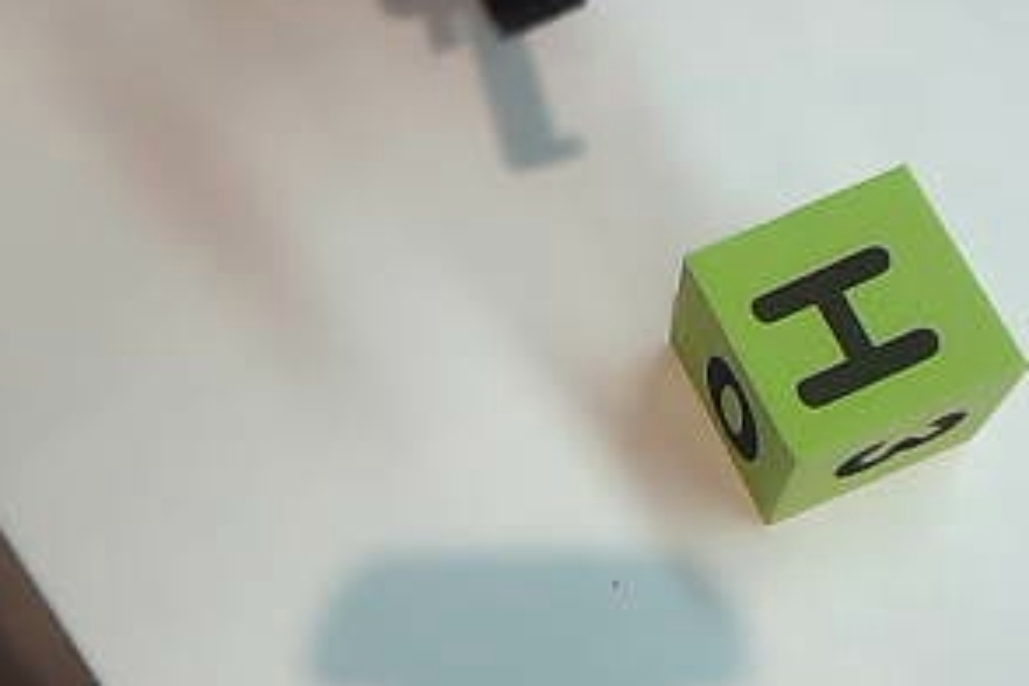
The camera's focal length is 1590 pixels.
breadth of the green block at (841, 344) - 6.2 centimeters
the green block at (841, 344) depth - 32.1 centimeters
